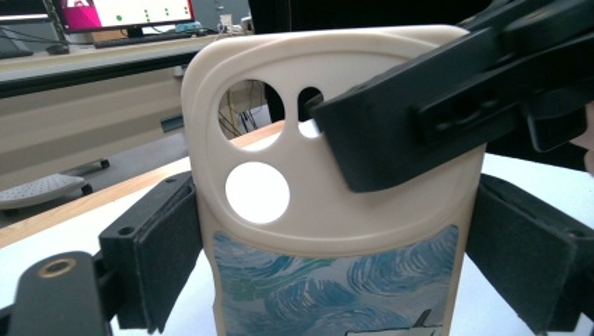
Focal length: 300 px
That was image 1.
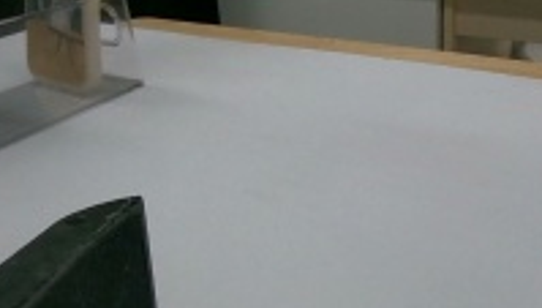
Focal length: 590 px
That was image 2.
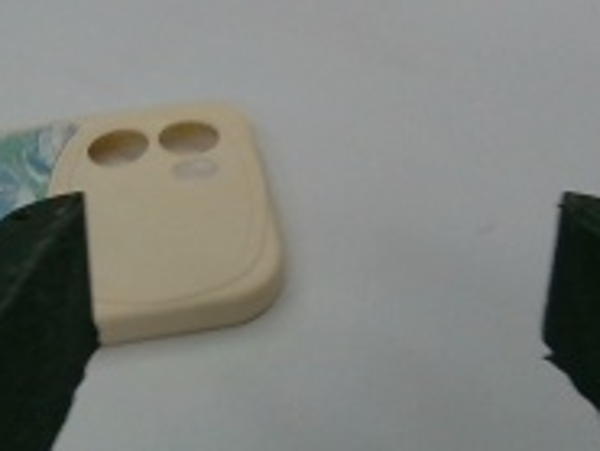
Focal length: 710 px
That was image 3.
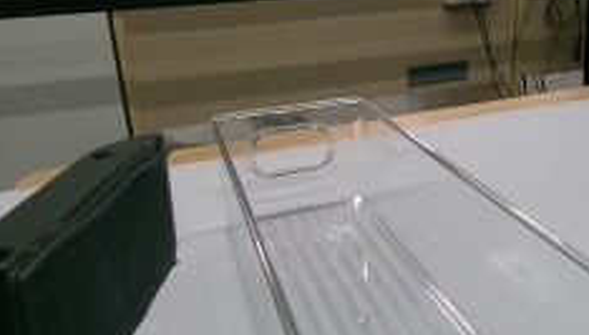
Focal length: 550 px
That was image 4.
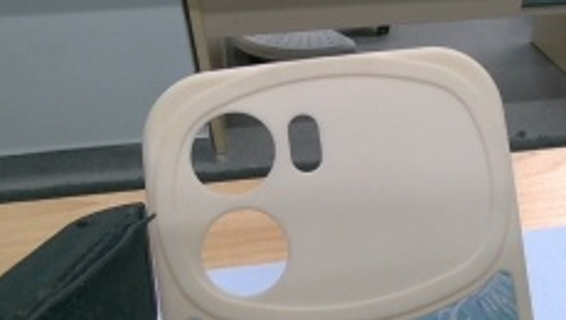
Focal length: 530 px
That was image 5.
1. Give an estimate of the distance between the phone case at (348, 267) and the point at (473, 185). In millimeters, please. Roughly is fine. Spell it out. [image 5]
Thirty-three millimetres.
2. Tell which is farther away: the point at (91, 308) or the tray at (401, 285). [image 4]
The tray at (401, 285).
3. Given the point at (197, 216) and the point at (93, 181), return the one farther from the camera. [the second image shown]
The point at (93, 181).
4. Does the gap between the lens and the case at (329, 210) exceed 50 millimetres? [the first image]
Yes.
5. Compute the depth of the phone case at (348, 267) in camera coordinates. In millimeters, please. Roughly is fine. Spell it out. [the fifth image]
One hundred twelve millimetres.
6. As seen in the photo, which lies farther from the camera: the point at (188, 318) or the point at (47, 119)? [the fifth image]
The point at (47, 119).
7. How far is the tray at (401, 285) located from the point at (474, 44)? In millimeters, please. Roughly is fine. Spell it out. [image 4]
One thousand five hundred thirty-nine millimetres.
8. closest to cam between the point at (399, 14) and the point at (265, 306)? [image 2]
The point at (265, 306).
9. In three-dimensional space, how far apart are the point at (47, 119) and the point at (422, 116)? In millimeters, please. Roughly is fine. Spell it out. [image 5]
One thousand three hundred sixty-six millimetres.
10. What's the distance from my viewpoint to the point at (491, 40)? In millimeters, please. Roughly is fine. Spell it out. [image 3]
Two hundred sixty-seven millimetres.
